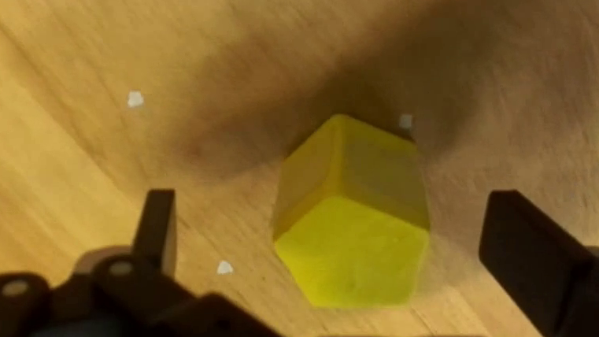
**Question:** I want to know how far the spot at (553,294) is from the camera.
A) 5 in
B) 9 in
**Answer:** A) 5 in

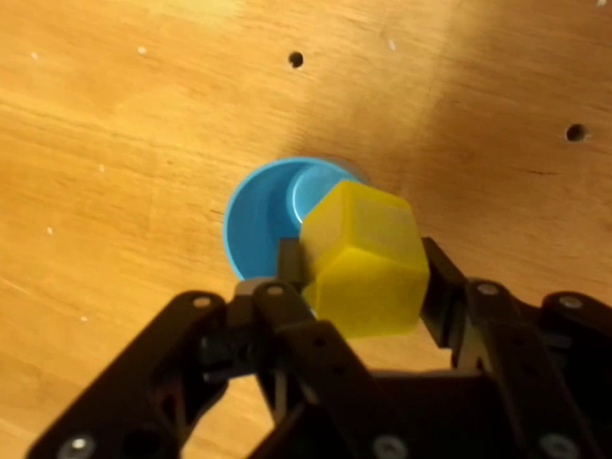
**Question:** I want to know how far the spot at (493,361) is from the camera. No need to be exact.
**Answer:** 4 in

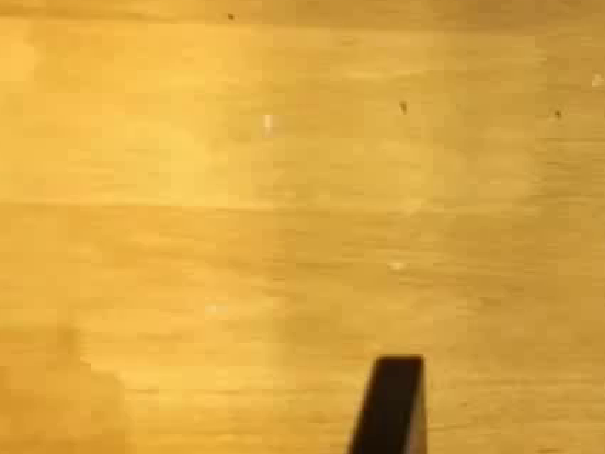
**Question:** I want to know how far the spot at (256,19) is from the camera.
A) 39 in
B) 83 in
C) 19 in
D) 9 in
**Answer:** C) 19 in

